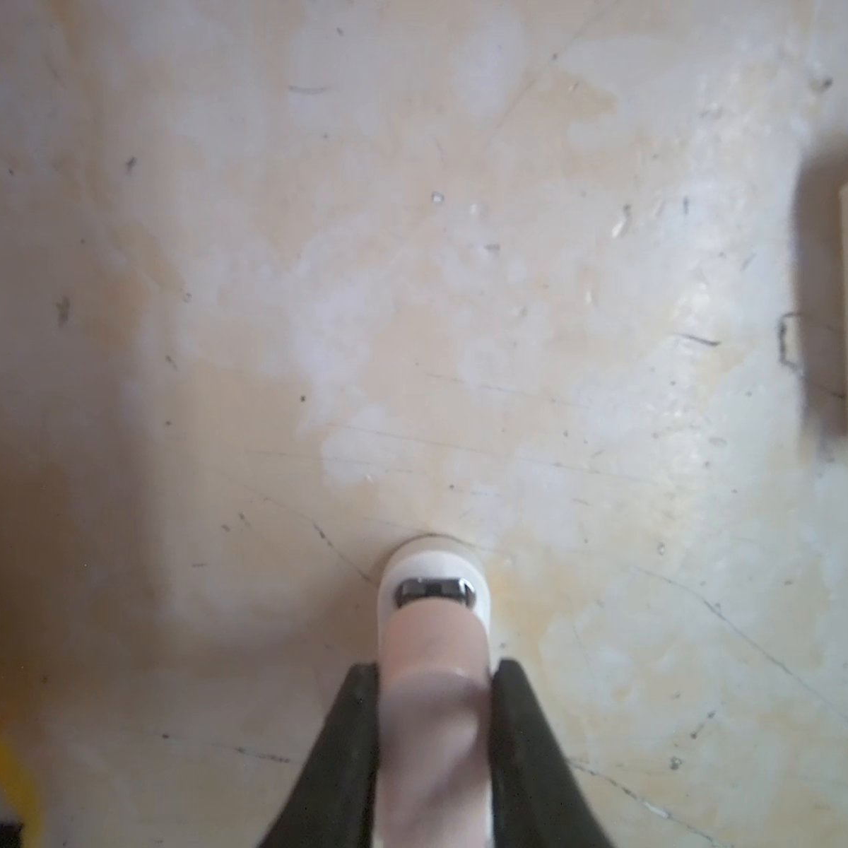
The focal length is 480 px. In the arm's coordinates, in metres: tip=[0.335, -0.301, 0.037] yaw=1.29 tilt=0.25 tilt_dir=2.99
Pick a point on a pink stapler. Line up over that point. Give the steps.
Pink stapler: at (432, 624)
Going straight down, the gripper lands at: (430, 696)
Gap right in the image ~ 0.001 m
Gap up in the image ~ 0.015 m
Image right, in the arm's axes = (cos(yaw), sin(yaw)) = (cos(1.29), sin(1.29)) = (0.277, 0.961)
Image up, in the arm's axes = (-sin(yaw), cos(yaw)) = (-0.961, 0.277)
Move = gap right * image right + gap up * image up = 0.001 * (0.277, 0.961) + 0.015 * (-0.961, 0.277) = (-0.014, 0.005) m
Target = tip + move = (0.335, -0.301) + (-0.014, 0.005) = (0.321, -0.296) m
Distance to move = sqrt((-0.014)**2 + 0.005**2) = 0.015 m
Already lined up (within 0.02 m)? 0.015 < 0.02, so yes
